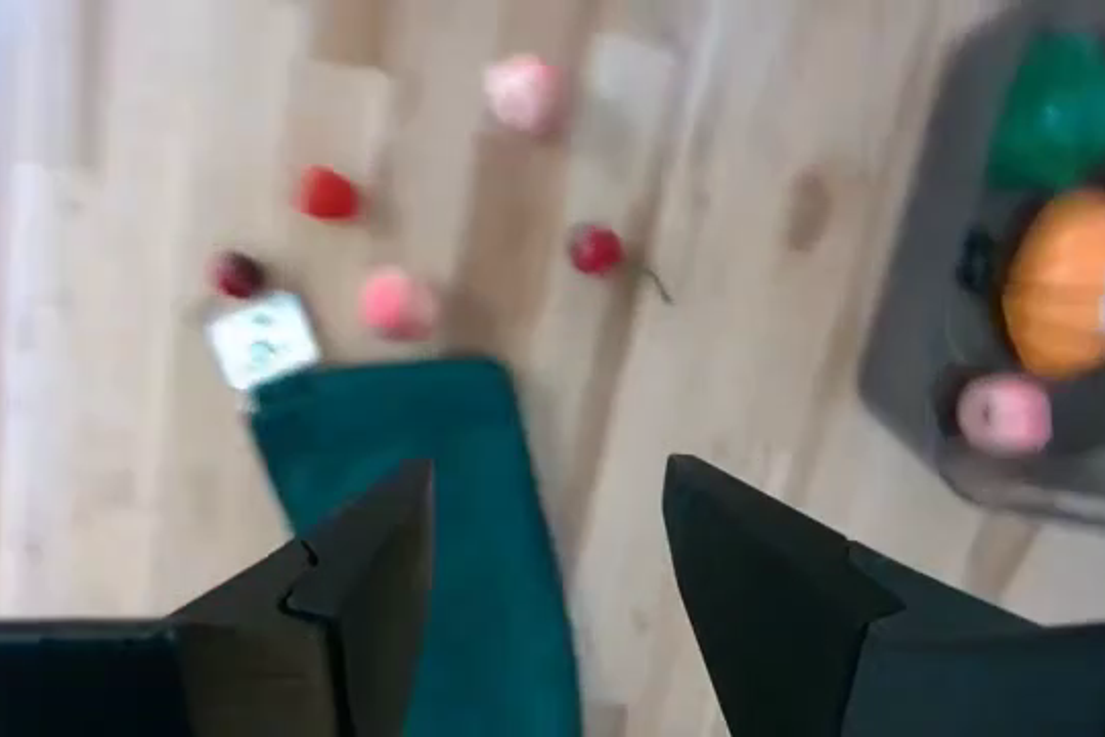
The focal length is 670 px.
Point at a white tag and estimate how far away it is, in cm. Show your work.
Position in the image: (262, 338)
Edges: (249, 305), (277, 375)
Apparent span = sqrt((277 - 249)^2 + (375 - 305)^2) = 75 px
Actual span ≈ 3.7 cm
Distance = focal length * actual span / apparent span = 670 * 3.7 / 75 = 33.1 cm
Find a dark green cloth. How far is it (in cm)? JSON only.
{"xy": [344, 420], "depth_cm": 31.5}
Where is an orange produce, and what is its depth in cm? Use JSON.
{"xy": [1077, 277], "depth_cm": 25.8}
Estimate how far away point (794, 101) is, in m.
0.286
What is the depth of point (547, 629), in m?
0.331
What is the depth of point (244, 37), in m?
0.298
